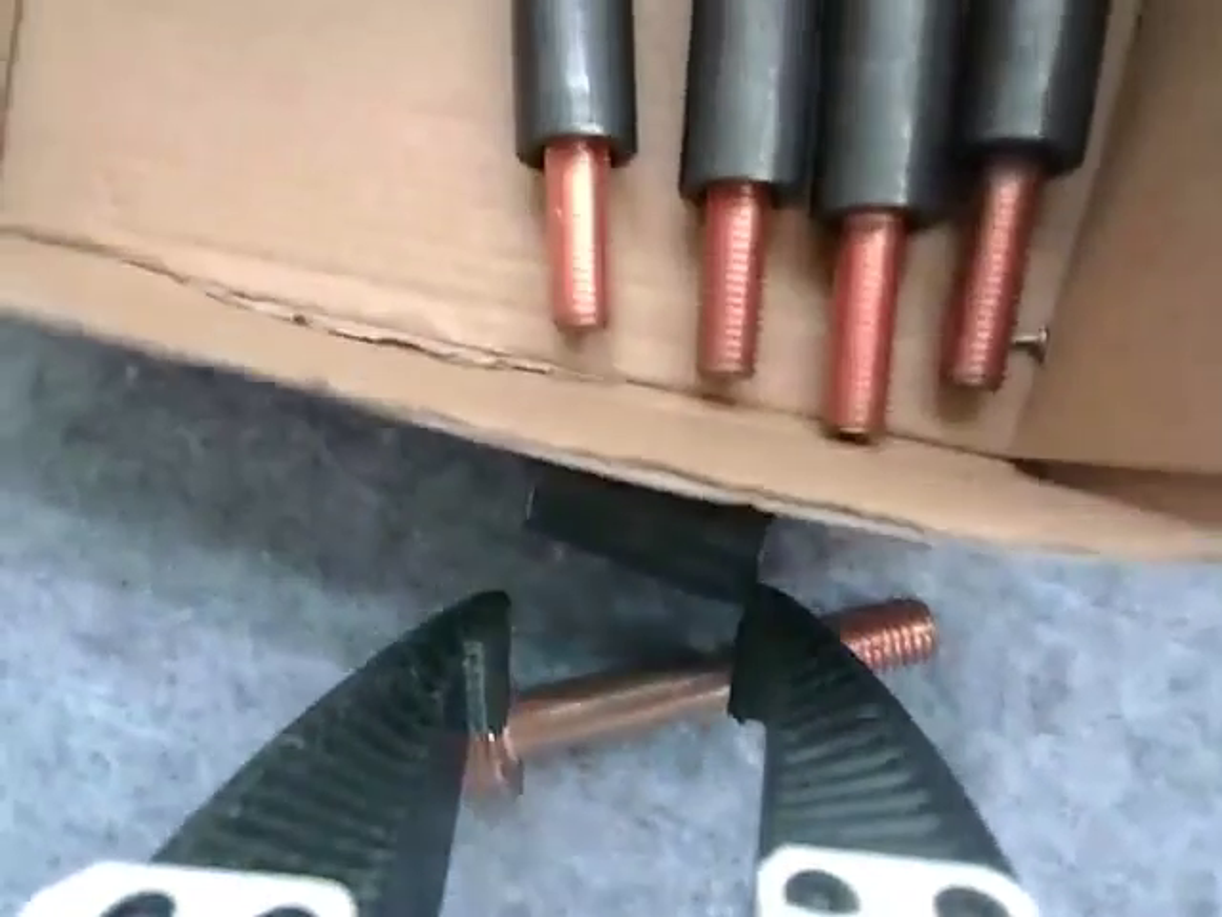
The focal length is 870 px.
The real-world length of the copper bolt seen at (736, 209) comes to approximately 28 mm.
The actual length of the bare copper-coloured threaded bolt seen at (995, 272) is close to 32 mm.
Straight-line distance, the brown cardboard box seen at (277, 190) to the bare copper-coloured threaded bolt seen at (995, 272): 112 mm.
